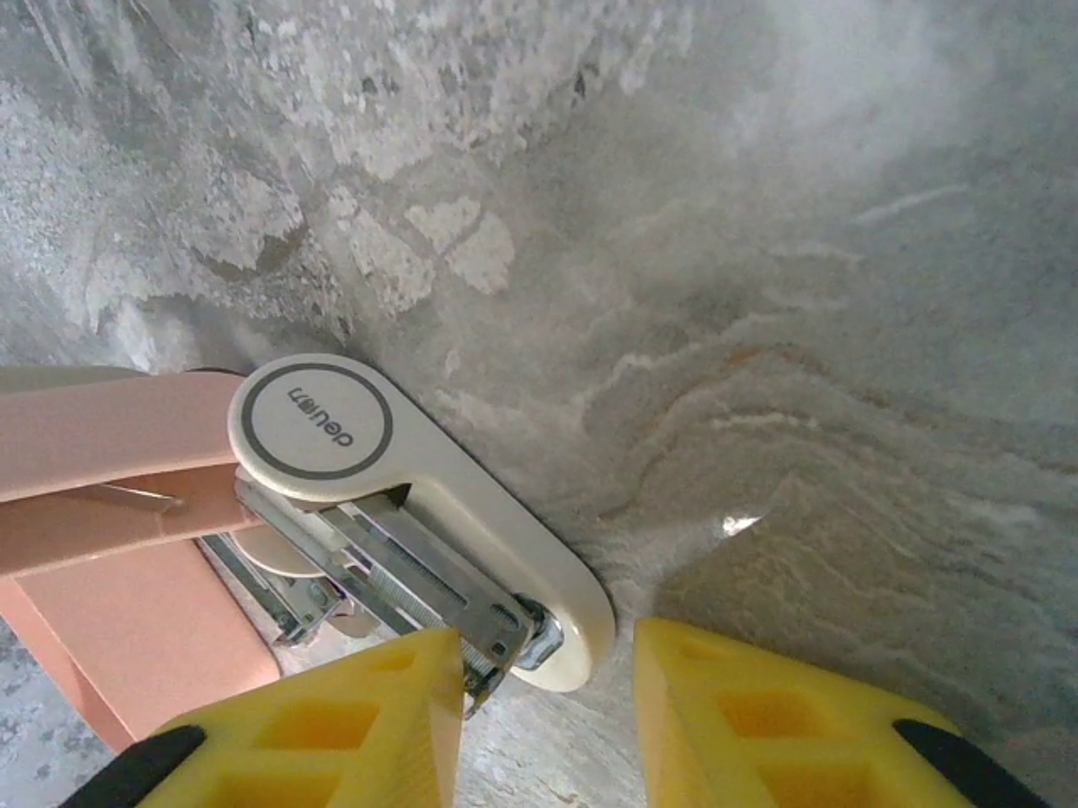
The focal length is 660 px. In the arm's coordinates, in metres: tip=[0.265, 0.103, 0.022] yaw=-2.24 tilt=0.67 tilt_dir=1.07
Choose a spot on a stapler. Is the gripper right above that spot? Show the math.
Stapler: at (457, 505)
Going straight down, the gripper lands at: (557, 643)
Offset right in the picture ≈ -0.018 m
Offset up in the picture ≈ 0.018 m
Picture right, in the arm's axes = (cos(yaw), sin(yaw)) = (cos(-2.24), sin(-2.24)) = (-0.620, -0.784)
Picture up, in the arm's axes = (-sin(yaw), cos(yaw)) = (0.784, -0.620)
Move = offset right × picture right + offset up × picture up = -0.018 × (-0.620, -0.784) + 0.018 × (0.784, -0.620) = (0.025, 0.003) m
New position = tip + move = (0.265, 0.103) + (0.025, 0.003) = (0.290, 0.106) m
Distance to move = √(0.025² + 0.003²) = 0.025 m
Lined up (within 0.02 m)? 0.025 ≥ 0.02, so no
